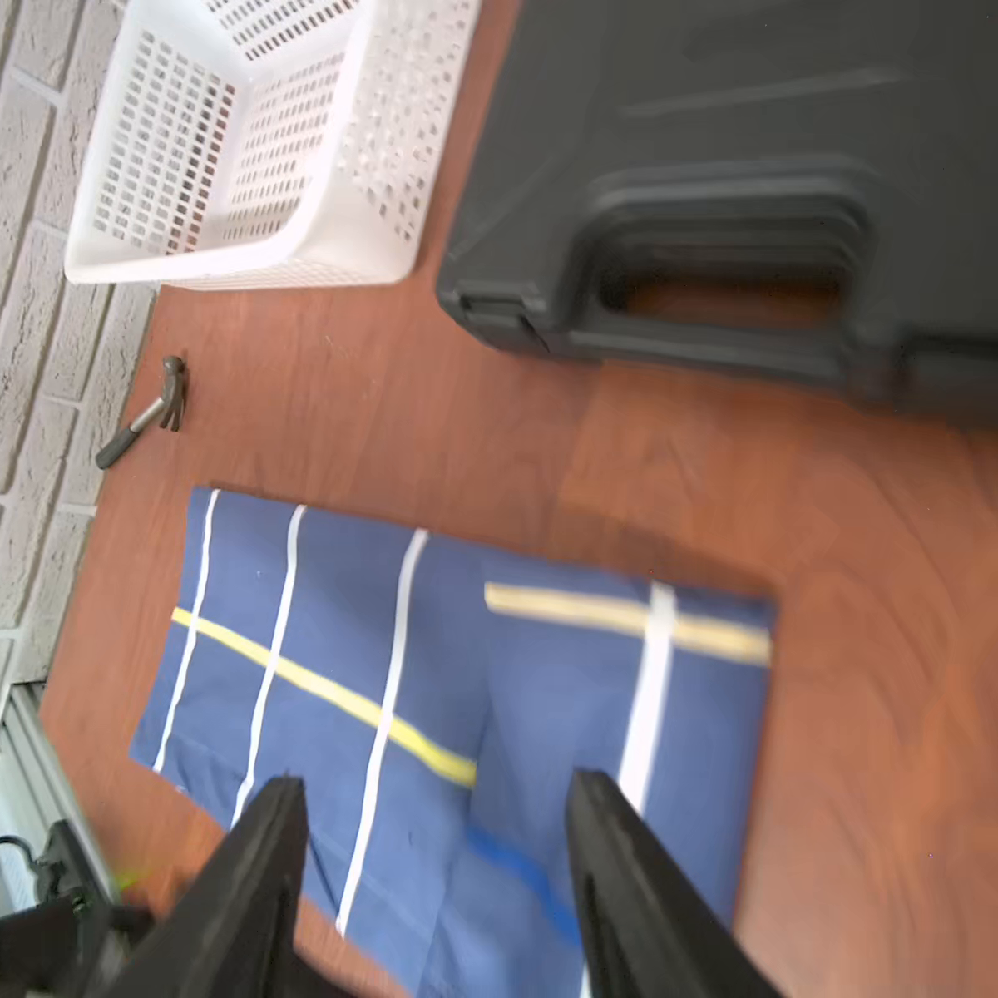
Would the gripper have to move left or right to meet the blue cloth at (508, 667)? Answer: right
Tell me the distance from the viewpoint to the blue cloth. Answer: 0.236m
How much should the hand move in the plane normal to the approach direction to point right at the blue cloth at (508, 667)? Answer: right: 0.025m, down: 0.079m
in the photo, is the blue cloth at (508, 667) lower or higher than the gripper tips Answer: higher
